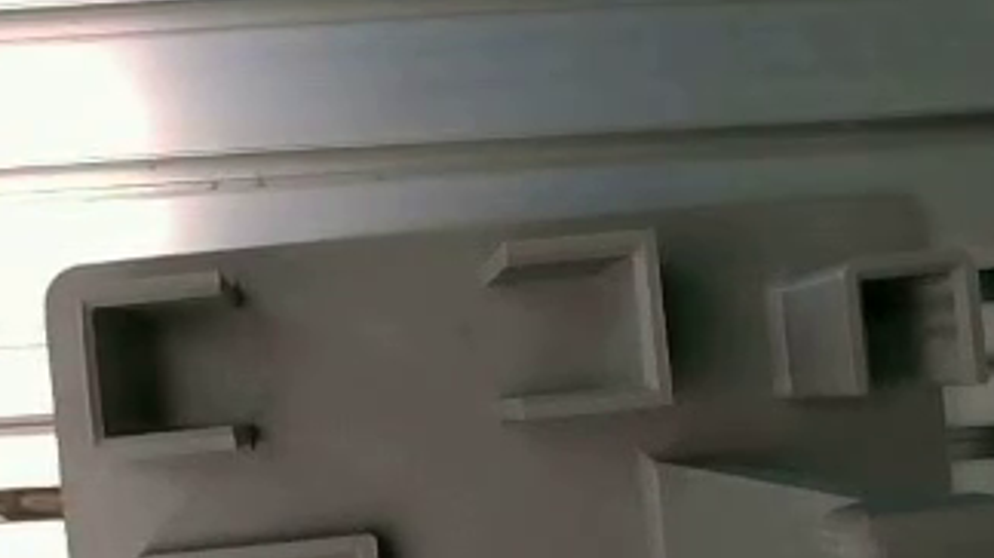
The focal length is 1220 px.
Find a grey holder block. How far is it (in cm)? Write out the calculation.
Position in the image: (900, 320)
Edge pixels: (773, 336), (981, 315)
Apparent size = √((981 - 773)² + (336 - 315)²) = 209 px
Physical size ≈ 4.8 cm
Distance = focal length · physical size / apparent size = 1220 · 4.8 / 209 = 28.0 cm
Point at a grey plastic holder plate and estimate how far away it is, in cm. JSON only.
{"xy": [366, 366], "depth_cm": 29.6}
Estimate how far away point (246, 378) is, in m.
0.296
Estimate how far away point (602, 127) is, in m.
0.305
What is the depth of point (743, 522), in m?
0.221
